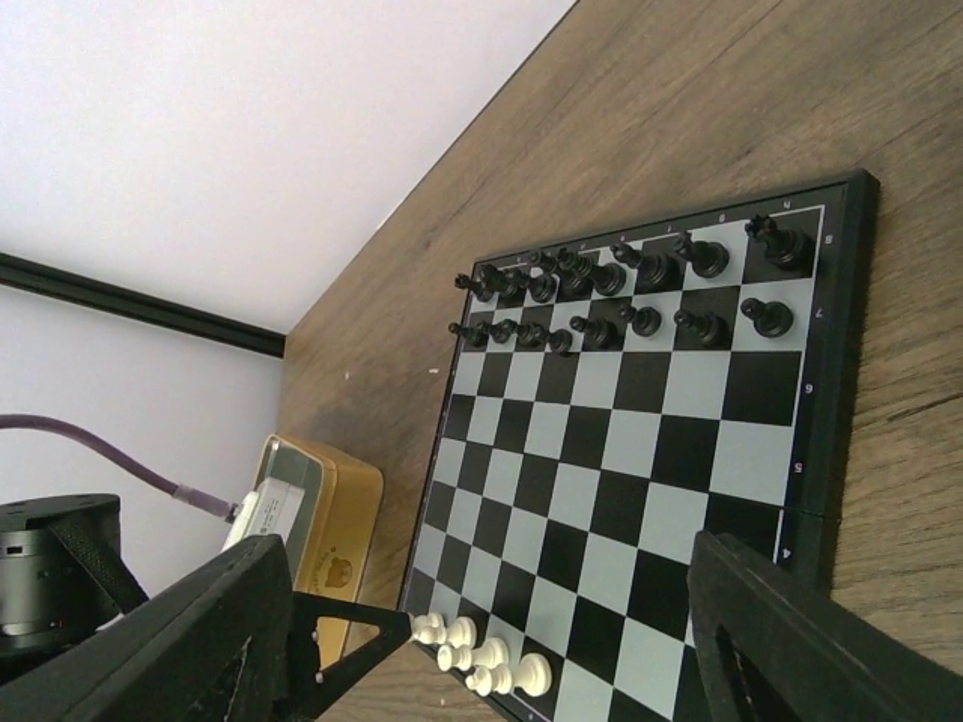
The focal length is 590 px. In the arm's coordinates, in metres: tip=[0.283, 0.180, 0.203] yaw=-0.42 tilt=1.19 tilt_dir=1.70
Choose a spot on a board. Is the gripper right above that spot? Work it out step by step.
Board: at (583, 462)
Spot straight below the gripper: (936, 620)
Gap right in the picture ≈ -0.134 m
Gap up in the picture ≈ 0.084 m
Picture right, in the arm's axes = (cos(yaw), sin(yaw)) = (cos(-0.42), sin(-0.42)) = (0.913, -0.408)
Picture up, in the arm's axes = (-sin(yaw), cos(yaw)) = (0.408, 0.913)
Move = gap right × picture right + gap up × picture up = -0.134 × (0.913, -0.408) + 0.084 × (0.408, 0.913) = (-0.088, 0.131) m
New position = tip + move = (0.283, 0.180) + (-0.088, 0.131) = (0.195, 0.311) m
Distance to move = √((-0.088)² + 0.131²) = 0.158 m
Lined up (within 0.02 m)? 0.158 ≥ 0.02, so no
